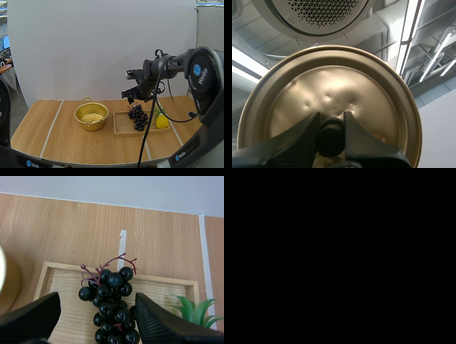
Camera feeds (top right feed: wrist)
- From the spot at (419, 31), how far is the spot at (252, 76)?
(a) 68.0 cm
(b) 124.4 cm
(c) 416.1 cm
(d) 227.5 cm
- d
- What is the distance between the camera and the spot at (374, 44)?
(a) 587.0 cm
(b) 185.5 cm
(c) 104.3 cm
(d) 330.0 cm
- b
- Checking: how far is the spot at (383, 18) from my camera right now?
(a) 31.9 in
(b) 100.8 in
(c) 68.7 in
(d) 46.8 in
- c
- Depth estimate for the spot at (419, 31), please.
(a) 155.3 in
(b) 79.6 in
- b
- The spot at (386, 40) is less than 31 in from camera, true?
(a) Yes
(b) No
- b
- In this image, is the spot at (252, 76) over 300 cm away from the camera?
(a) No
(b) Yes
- a
